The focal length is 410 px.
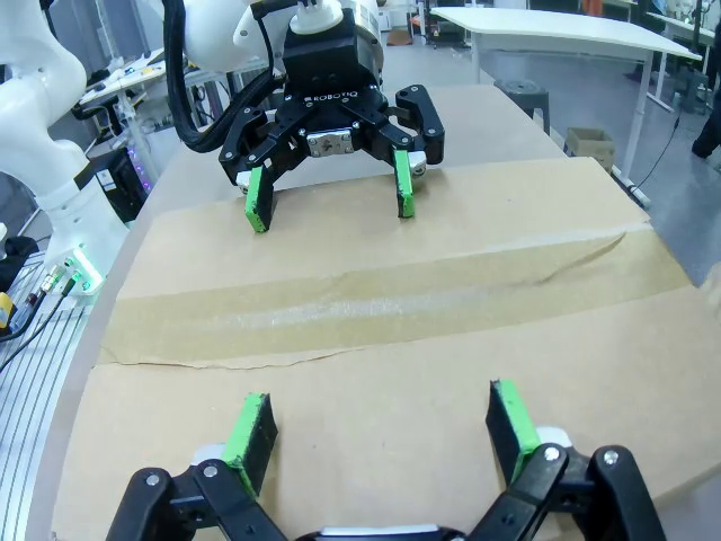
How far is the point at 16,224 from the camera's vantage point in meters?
2.149

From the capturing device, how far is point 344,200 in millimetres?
265

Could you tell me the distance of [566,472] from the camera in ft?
0.280

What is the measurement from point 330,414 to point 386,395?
2.3 centimetres

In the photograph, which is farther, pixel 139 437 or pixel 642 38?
pixel 642 38

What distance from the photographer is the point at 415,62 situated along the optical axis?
3518mm

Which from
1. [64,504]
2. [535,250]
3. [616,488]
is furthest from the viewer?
[535,250]

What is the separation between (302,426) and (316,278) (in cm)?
9.0

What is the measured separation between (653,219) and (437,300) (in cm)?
201.6

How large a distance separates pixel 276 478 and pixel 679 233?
2.114 meters

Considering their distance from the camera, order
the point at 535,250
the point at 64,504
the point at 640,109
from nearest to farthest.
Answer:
the point at 64,504 < the point at 535,250 < the point at 640,109

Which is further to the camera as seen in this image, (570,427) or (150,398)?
(150,398)

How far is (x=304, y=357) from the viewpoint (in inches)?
6.65

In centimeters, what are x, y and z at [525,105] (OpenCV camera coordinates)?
(84.6, -89.6, 185.2)

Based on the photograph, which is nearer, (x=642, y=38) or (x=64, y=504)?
(x=64, y=504)

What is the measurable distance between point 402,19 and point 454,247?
4.978 meters

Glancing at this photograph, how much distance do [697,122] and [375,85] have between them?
3.715 m

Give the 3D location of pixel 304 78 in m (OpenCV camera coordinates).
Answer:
(-0.039, -0.139, 0.257)

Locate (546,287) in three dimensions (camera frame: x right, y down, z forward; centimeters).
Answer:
(9.3, 0.4, 19.0)

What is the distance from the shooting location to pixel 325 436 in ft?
0.463

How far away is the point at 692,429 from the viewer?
4.50 inches

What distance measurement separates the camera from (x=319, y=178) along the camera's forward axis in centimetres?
49.9

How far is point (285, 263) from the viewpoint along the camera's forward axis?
22.7 cm
